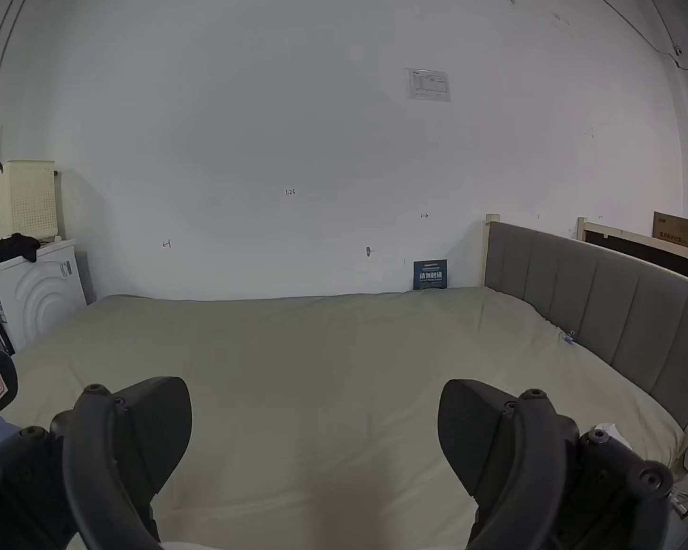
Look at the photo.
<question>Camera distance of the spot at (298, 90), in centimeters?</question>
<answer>98.0</answer>
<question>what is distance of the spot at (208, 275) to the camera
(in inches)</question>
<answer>46.1</answer>
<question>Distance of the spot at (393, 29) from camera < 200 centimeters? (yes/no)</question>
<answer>yes</answer>
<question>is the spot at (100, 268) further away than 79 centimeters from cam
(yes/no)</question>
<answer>yes</answer>
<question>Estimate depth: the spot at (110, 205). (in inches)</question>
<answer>40.0</answer>
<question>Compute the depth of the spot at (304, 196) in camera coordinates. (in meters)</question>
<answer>1.119</answer>
